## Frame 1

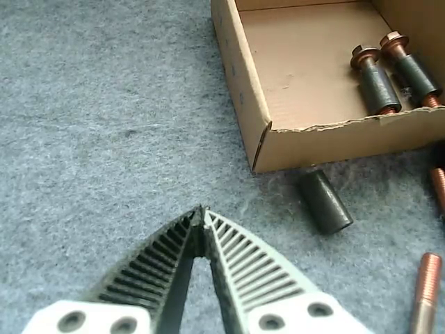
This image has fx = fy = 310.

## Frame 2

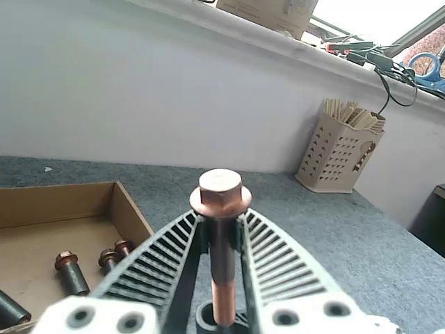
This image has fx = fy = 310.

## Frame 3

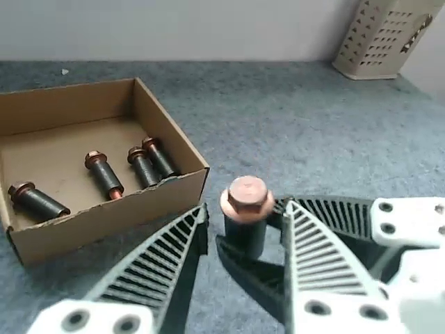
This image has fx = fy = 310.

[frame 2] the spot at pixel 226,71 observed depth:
51.6 cm.
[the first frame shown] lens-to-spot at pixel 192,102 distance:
22.1 cm.
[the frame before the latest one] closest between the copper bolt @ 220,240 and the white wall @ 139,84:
The copper bolt.
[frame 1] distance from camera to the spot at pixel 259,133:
16.1 cm.
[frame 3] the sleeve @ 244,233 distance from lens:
13.0 cm.
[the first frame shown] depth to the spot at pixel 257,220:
18.2 cm.
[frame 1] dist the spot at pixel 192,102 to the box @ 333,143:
10.0 cm.
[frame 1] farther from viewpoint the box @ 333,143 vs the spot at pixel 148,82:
The spot at pixel 148,82.
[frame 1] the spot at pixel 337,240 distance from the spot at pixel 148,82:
16.5 cm.
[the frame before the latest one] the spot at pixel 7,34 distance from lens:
36.2 cm.
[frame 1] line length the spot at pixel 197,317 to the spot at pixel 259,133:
9.8 cm.
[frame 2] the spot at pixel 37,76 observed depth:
39.9 cm.
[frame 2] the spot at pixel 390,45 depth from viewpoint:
97.7 cm.
